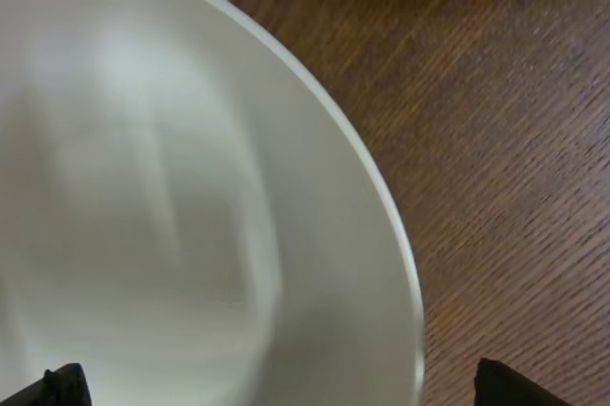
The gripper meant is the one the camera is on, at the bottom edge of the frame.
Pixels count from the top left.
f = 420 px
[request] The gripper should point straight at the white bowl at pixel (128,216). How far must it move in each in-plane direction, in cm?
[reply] 5.5 centimeters to the left and 0.9 centimeters up
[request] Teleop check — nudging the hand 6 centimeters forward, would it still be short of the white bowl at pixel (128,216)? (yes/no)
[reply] yes
